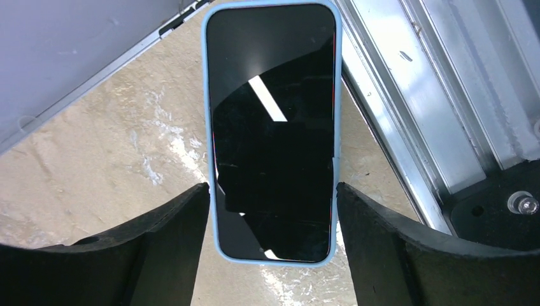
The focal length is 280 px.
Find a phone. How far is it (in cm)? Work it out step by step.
Position in the image: (272, 39)
Endpoints: (207, 131), (338, 133)
Size in pixels = sqrt((338 - 207)^2 + (133 - 131)^2) = 131 px
Physical size: about 7.4 cm
Depth = focal length * physical size / size in pixels = 280 * 7.4 / 131 = 15.8 cm
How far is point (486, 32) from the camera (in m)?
0.140
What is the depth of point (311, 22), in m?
0.141
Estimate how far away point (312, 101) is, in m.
0.148
